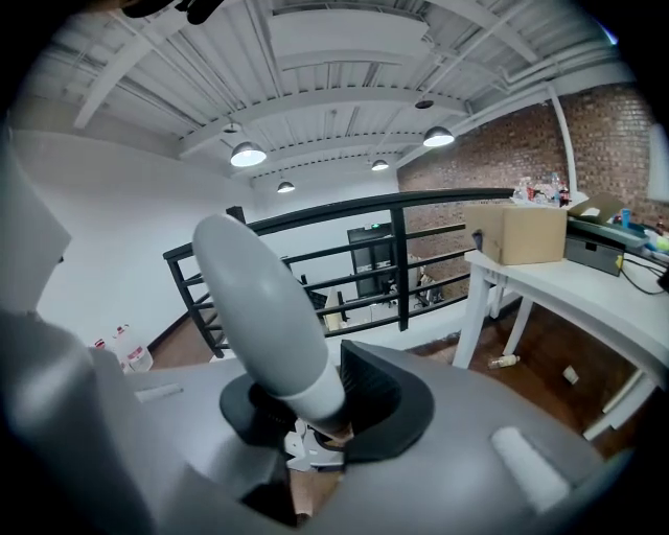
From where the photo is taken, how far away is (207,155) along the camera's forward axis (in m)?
2.53

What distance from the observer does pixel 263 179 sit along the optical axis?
16.401 feet

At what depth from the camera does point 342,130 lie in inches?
126.83

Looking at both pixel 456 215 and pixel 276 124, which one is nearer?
pixel 276 124

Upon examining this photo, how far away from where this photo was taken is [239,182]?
4042mm

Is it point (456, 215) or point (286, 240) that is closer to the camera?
point (456, 215)

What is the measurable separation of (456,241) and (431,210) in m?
1.32

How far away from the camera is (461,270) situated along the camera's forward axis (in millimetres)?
3522

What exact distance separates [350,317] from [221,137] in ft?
19.45

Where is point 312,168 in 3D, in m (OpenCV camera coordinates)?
(-0.684, -3.402, 5.103)

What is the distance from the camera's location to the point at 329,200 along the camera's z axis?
213.12 inches

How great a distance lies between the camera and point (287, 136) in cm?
304.7

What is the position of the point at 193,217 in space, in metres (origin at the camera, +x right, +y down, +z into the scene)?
(-2.508, -0.851, 2.292)

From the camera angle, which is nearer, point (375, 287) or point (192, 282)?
point (192, 282)

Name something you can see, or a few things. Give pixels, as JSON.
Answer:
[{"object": "handle", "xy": [261, 303]}]

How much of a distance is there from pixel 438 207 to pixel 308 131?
158.71 inches

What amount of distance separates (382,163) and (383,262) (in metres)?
3.66

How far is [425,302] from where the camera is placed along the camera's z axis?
4584 mm
